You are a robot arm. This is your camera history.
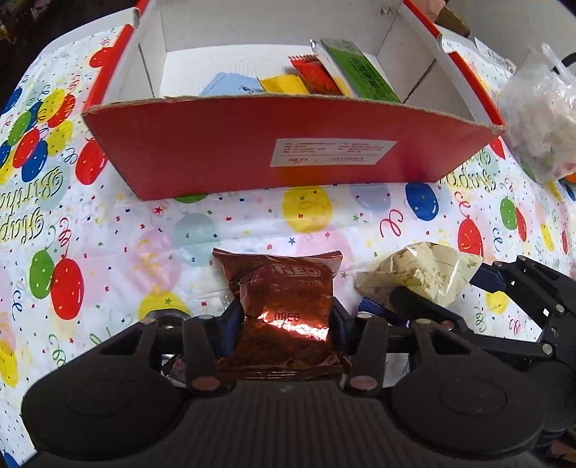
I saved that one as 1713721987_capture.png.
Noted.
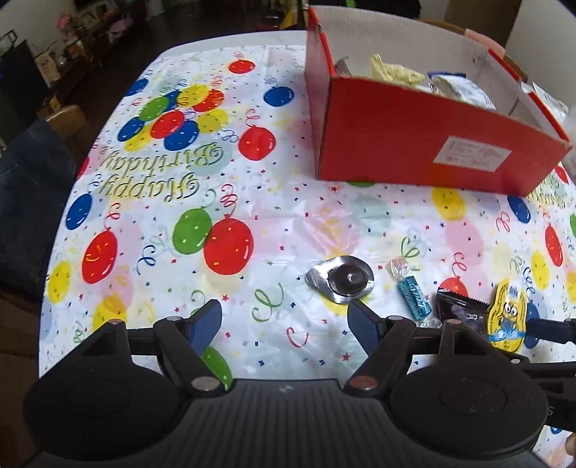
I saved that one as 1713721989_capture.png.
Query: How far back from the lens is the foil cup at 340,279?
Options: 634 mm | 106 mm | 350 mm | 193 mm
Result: 193 mm
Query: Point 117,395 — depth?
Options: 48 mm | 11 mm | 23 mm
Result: 48 mm
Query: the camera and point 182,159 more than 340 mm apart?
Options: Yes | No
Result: No
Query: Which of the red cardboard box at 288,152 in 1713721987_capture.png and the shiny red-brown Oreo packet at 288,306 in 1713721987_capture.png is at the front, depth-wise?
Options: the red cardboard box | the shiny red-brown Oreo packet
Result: the shiny red-brown Oreo packet
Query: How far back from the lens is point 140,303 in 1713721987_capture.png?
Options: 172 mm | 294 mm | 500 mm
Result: 172 mm
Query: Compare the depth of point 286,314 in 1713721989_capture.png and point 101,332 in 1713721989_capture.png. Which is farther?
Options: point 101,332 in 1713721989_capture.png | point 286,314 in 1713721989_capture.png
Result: point 286,314 in 1713721989_capture.png
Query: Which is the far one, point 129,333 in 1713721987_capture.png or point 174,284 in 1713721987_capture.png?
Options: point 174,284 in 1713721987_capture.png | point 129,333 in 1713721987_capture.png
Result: point 174,284 in 1713721987_capture.png
